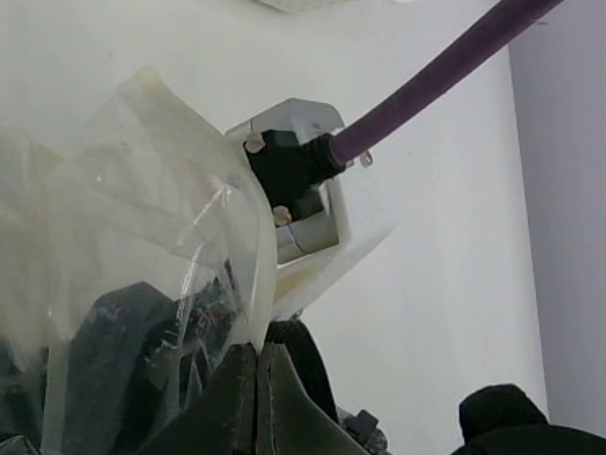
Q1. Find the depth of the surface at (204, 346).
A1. 6.4 in

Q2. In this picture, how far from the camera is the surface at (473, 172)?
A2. 25.4 in

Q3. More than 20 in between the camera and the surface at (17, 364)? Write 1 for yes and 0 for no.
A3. 0

